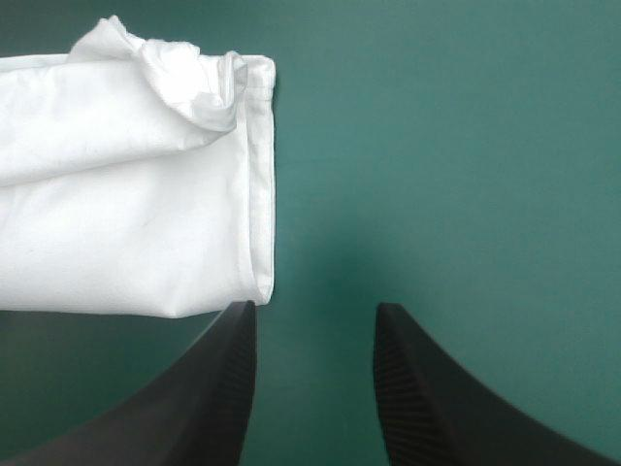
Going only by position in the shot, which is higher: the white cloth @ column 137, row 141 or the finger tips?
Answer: The white cloth @ column 137, row 141
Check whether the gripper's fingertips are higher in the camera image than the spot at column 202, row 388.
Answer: Yes
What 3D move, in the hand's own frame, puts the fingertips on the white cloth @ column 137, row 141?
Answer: 3.3in left, 0.9in up, 4.9in forward
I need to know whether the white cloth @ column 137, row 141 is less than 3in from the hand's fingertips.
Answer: No
